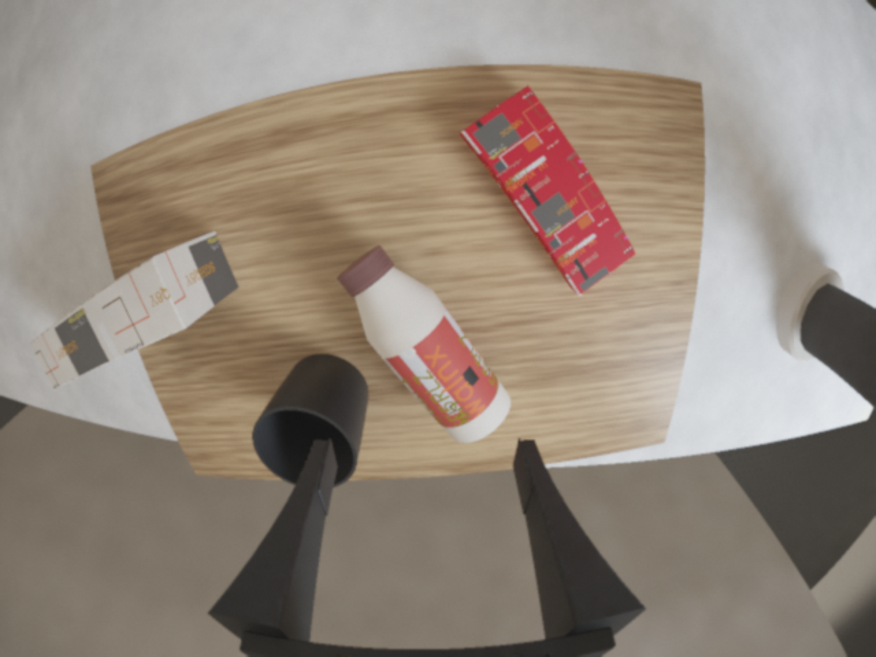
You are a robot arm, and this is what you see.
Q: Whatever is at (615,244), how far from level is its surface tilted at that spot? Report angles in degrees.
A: roughly 0 deg
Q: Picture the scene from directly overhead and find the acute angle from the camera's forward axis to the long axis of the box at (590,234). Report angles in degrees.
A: roughly 37 deg
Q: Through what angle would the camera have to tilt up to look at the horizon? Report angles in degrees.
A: roughly 66 deg
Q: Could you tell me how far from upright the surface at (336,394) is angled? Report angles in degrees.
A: roughly 2 deg
